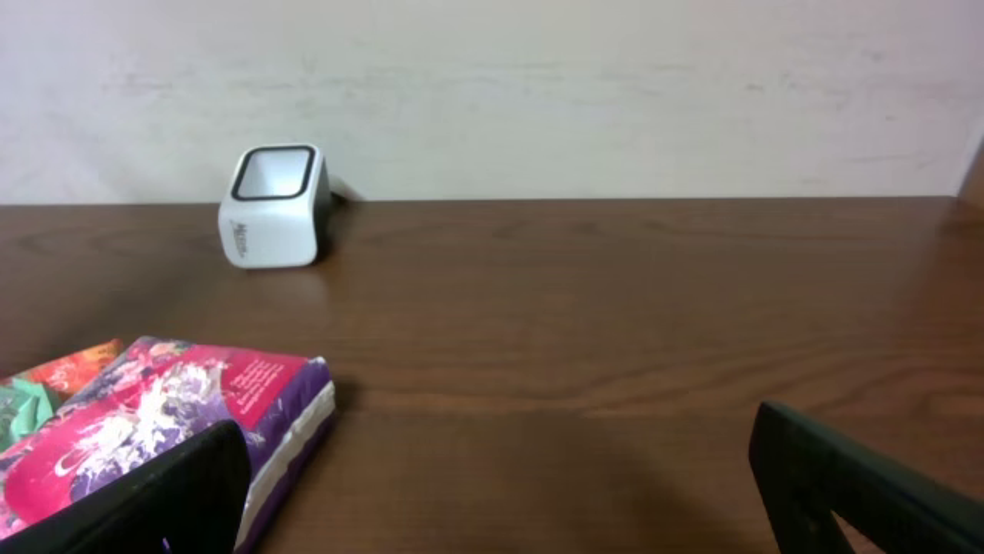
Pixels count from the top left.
(1) After img = np.flipud(img), which side of the white barcode scanner is the small orange packet @ x=66, y=374 on, right or left?
Solution: left
(2) If the white barcode scanner switched sides relative to the gripper, would it end up on the camera's left?
Solution: no
(3) After a pan to centre the small orange packet @ x=66, y=374 that stops halfway, on which side of centre does the small orange packet @ x=66, y=374 remain, right or left?
Solution: left
(4) If a printer prints this photo starting from its top edge, which of the small orange packet @ x=66, y=374 or the white barcode scanner gets printed first?
Solution: the white barcode scanner
